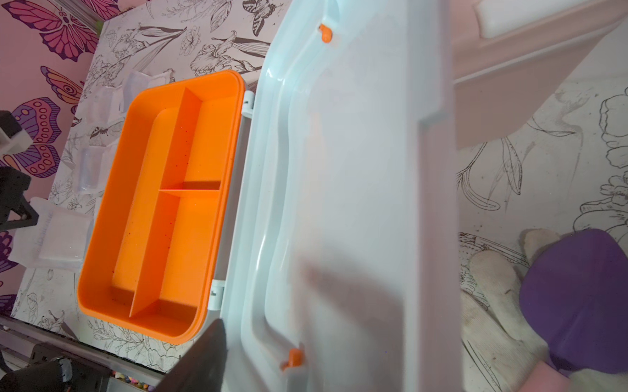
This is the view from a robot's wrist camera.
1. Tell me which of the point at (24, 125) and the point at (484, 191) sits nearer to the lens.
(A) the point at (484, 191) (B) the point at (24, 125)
A
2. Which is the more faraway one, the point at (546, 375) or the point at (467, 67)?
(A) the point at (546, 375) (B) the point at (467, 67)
A
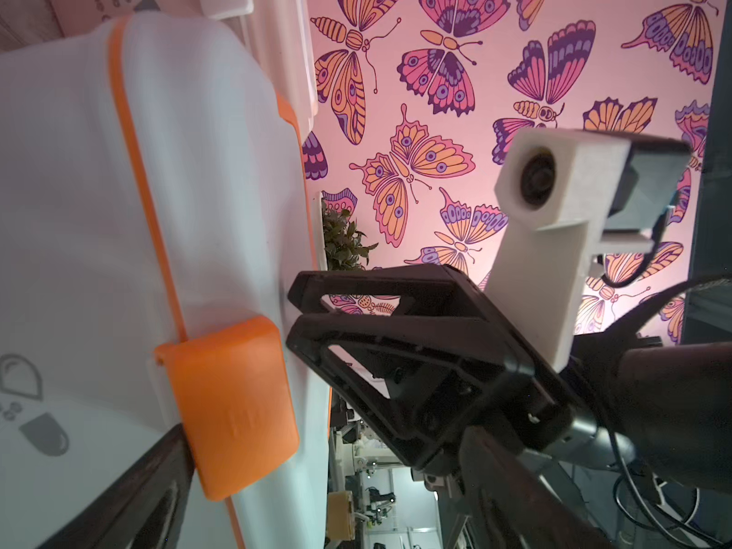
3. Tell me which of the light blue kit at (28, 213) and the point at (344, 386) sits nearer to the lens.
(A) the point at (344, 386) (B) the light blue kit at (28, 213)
B
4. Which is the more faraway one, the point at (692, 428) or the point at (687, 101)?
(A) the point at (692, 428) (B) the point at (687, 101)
B
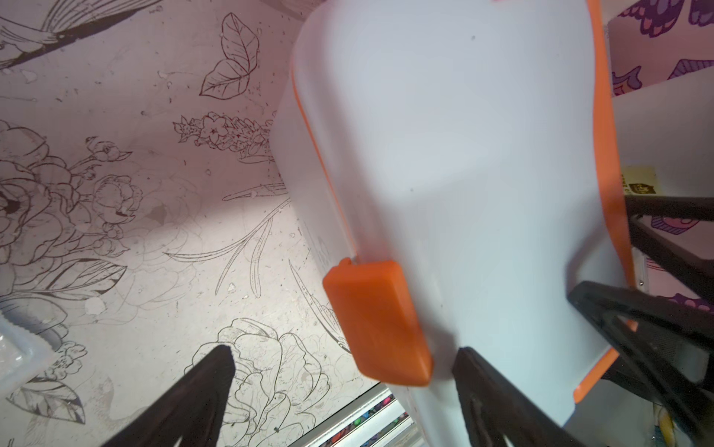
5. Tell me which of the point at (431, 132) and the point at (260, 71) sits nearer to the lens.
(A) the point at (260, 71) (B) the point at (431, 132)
B
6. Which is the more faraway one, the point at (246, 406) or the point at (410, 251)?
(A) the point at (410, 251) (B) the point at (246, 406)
B
